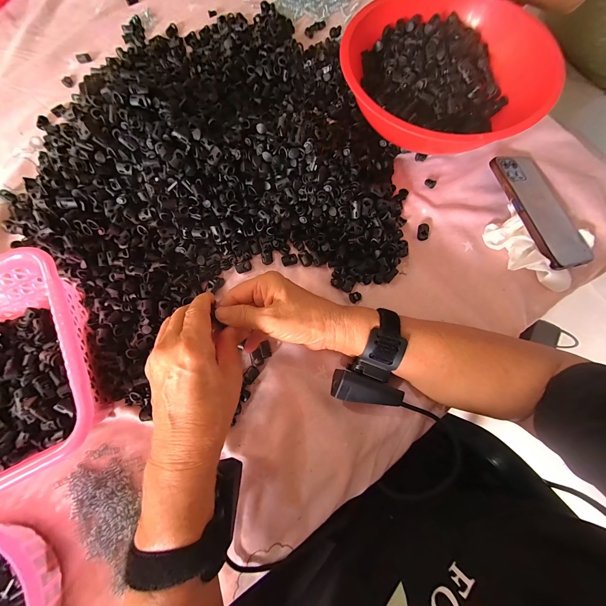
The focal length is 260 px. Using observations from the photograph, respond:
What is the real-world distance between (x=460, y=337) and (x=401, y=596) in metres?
0.22

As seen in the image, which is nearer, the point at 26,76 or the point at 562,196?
the point at 562,196

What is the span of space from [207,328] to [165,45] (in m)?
0.50

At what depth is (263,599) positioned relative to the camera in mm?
304

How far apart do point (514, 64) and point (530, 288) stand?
11.67 inches

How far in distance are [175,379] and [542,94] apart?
1.625 feet

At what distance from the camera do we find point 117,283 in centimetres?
31.6

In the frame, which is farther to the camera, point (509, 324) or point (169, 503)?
point (509, 324)

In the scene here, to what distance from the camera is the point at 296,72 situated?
0.40m

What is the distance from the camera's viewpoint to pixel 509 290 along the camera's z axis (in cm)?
32.1

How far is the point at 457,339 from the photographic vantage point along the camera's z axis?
0.26m

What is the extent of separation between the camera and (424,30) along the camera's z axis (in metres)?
0.34

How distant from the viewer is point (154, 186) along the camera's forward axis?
0.32m

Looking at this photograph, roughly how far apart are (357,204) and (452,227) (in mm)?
142

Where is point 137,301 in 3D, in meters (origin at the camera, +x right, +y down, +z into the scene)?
(-0.198, -0.002, 0.317)

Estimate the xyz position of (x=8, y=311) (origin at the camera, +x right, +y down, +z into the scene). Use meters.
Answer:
(-0.358, 0.011, 0.321)

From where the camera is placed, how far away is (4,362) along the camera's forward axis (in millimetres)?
295

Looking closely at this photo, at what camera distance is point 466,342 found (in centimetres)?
25.3

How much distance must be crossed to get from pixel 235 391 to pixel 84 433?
13.7 cm

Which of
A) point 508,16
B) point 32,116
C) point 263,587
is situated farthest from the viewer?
point 32,116

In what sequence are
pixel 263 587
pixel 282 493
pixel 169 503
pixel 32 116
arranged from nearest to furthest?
pixel 169 503
pixel 282 493
pixel 263 587
pixel 32 116

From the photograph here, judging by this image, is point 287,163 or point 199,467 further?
point 287,163

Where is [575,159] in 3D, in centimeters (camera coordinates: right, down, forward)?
(38.8, -20.4, 37.6)
